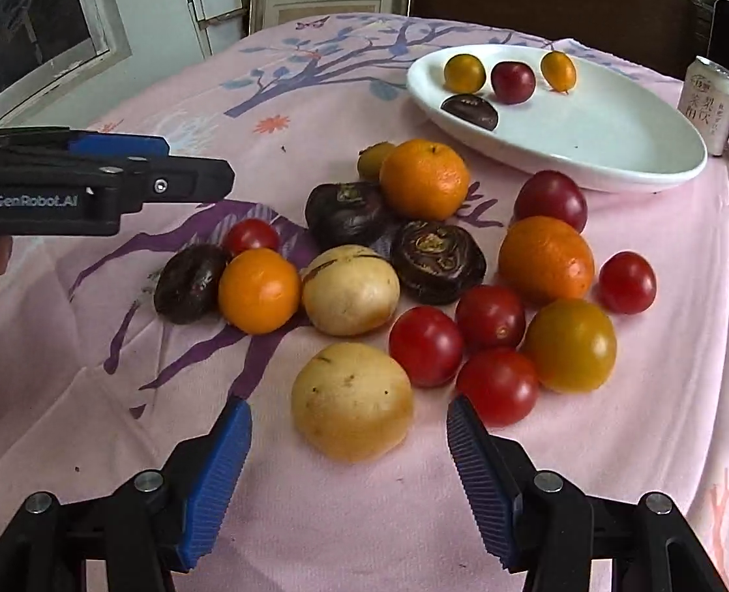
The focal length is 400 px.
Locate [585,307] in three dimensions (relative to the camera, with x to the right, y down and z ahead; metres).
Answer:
(0.083, 0.004, 0.135)

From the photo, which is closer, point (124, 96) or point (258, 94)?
point (258, 94)

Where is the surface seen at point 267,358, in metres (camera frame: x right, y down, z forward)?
(-0.042, 0.027, 0.169)

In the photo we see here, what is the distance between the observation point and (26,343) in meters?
0.180

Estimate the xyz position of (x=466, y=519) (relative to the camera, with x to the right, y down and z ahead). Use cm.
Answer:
(3.6, 7.6, 11.9)

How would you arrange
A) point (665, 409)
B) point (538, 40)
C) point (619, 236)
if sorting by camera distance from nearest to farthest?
point (665, 409) < point (619, 236) < point (538, 40)

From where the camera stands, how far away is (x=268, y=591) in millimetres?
105

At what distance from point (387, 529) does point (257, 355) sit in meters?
0.091

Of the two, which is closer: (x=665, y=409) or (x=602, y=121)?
(x=665, y=409)

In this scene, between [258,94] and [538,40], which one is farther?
[538,40]

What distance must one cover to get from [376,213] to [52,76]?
134.9cm

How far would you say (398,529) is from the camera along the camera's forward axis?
0.119m

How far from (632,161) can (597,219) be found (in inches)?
3.57

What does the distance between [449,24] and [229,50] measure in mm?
330

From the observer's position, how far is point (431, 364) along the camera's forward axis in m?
0.140

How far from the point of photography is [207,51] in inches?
47.88

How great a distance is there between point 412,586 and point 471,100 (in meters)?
0.285

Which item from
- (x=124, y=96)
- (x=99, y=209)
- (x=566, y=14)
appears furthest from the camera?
(x=124, y=96)

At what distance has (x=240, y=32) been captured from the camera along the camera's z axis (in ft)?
4.178

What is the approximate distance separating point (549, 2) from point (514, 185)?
1.009 m

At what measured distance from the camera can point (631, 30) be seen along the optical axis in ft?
2.317

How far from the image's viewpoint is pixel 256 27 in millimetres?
1217

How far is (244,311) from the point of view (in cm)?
16.0
